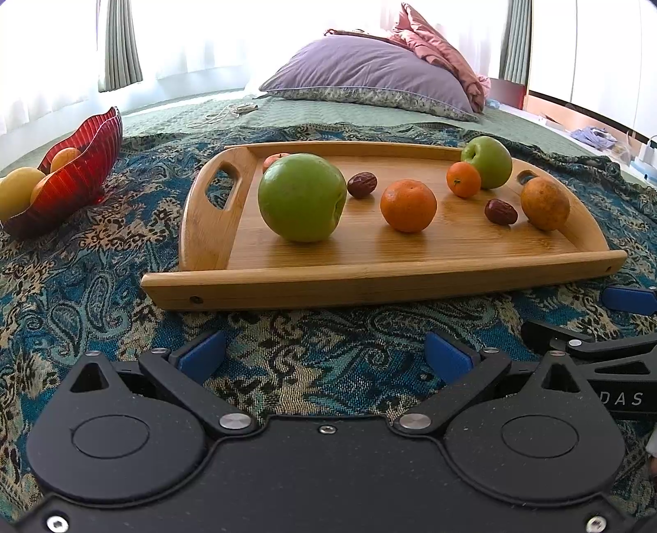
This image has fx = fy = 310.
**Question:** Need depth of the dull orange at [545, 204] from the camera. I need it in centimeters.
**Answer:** 21.3 cm

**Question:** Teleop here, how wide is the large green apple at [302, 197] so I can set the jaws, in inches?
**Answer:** 2.2 in

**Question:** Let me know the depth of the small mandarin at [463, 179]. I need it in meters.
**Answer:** 0.260 m

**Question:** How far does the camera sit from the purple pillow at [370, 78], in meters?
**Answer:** 0.788 m

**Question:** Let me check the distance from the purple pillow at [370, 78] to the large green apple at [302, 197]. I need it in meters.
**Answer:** 0.798 m

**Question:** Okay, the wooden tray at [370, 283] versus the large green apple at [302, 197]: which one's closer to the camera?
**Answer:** the wooden tray

